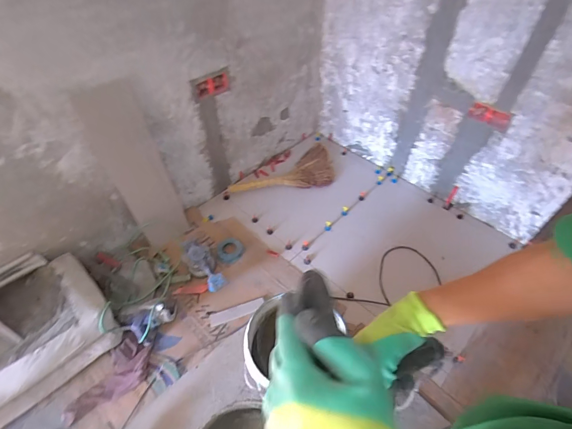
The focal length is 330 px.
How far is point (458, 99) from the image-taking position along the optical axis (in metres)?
1.45

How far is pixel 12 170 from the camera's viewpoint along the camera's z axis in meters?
0.99

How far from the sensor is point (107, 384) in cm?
115.0

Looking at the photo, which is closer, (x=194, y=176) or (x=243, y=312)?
(x=243, y=312)

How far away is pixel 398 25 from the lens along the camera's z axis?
1440 mm

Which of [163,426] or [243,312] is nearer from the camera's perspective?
[163,426]

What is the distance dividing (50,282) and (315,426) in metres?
1.30

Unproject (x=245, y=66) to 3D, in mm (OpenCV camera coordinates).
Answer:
(-170, -626, 1378)

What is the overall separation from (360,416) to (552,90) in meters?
1.45

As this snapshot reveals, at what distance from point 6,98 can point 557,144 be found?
1.85 meters

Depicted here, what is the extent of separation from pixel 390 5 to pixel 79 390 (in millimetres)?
1909

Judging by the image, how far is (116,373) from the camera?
46.46 inches

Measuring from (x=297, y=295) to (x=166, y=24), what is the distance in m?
1.12

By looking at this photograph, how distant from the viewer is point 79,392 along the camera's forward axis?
113.7 centimetres

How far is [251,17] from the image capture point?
123.6 cm

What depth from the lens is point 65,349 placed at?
1.06m

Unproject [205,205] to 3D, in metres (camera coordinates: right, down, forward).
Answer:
(-0.419, -0.048, 1.705)

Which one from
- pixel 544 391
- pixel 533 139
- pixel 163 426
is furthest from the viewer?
pixel 533 139

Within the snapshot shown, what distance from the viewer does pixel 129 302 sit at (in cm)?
131.5

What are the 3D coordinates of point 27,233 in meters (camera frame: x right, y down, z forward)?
(-0.895, 0.067, 1.130)

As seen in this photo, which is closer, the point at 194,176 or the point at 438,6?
the point at 438,6

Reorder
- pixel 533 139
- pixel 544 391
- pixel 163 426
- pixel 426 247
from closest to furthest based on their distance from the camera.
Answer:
pixel 163 426, pixel 544 391, pixel 533 139, pixel 426 247

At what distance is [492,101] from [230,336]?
1.44 metres
